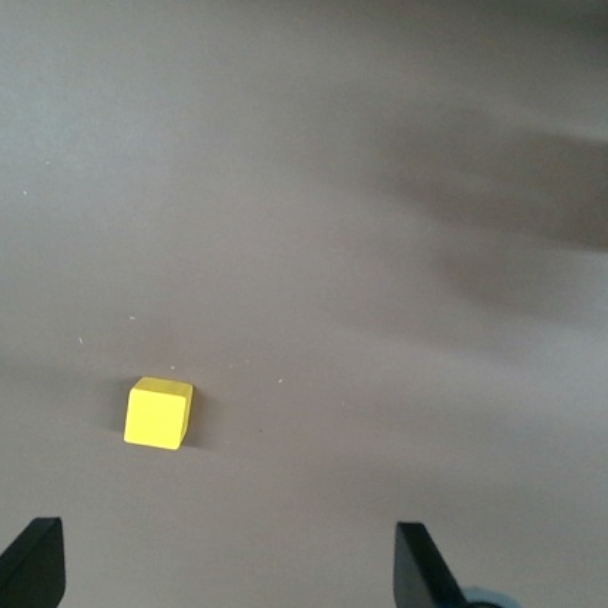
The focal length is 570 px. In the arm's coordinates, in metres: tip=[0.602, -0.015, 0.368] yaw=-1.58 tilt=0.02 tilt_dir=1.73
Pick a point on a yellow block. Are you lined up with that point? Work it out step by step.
Yellow block: pixel (159, 401)
Going straight down, the gripper lands at: (263, 346)
Gap right in the image ≈ -0.091 m
Gap up in the image ≈ -0.041 m
Image right, in the arm's axes = (cos(yaw), sin(yaw)) = (cos(-1.58), sin(-1.58)) = (-0.009, -1.000)
Image up, in the arm's axes = (-sin(yaw), cos(yaw)) = (1.000, -0.009)
Move = gap right * image right + gap up * image up = -0.091 * (-0.009, -1.000) + (-0.041) * (1.000, -0.009) = (-0.040, 0.091) m
Goal = tip + move = (0.602, -0.015) + (-0.040, 0.091) = (0.562, 0.076) m
Length of the move = sqrt((-0.040)^2 + 0.091^2) = 0.099 m
Lined up (within 0.02 m)? 0.099 >= 0.02, so no
